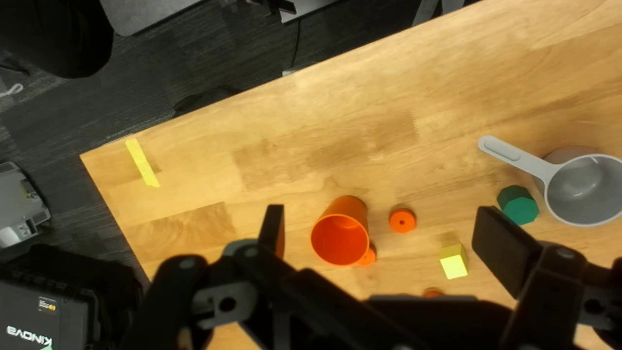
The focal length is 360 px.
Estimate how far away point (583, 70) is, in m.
0.399
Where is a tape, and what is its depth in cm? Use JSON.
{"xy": [141, 162], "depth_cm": 58.7}
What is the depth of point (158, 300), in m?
0.092
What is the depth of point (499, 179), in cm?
46.4
